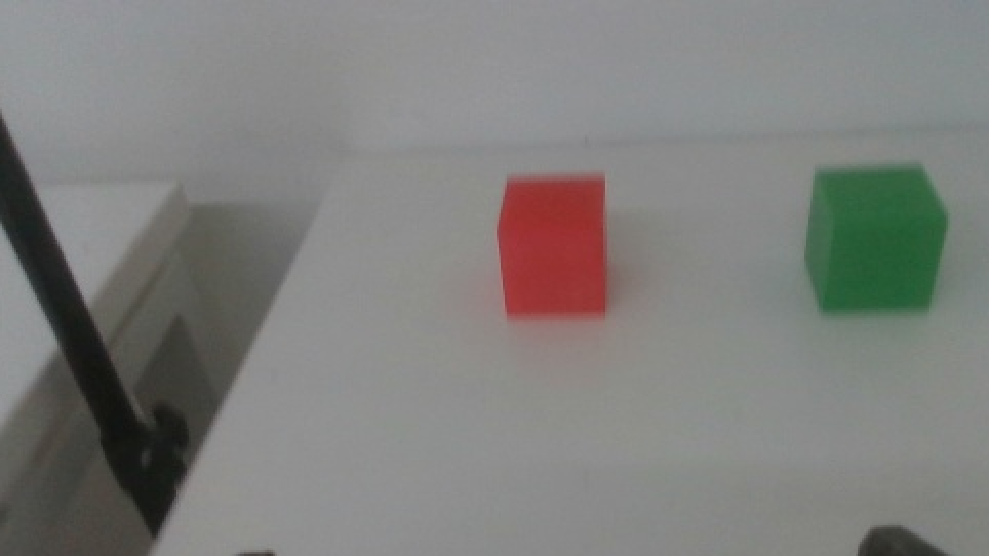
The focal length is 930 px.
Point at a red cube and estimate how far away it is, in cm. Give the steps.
Location: (550, 245)
Endpoints: (550, 176), (554, 320)
Span in the image = sqrt((554 - 550)^2 + (320 - 176)^2) = 144 px
Actual span: about 7.2 cm
Distance = focal length * actual span / span in the image = 930 * 7.2 / 144 = 46.5 cm
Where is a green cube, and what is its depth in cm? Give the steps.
Location: (877, 239)
Endpoints: (876, 167), (876, 312)
Span in the image = 312 - 167 = 145 px
Actual span: about 7.1 cm
Distance = focal length * actual span / span in the image = 930 * 7.1 / 145 = 45.5 cm
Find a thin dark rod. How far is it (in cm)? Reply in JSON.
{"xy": [48, 278], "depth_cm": 42.0}
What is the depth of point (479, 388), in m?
0.427
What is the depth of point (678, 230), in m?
0.523
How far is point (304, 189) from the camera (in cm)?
64.8
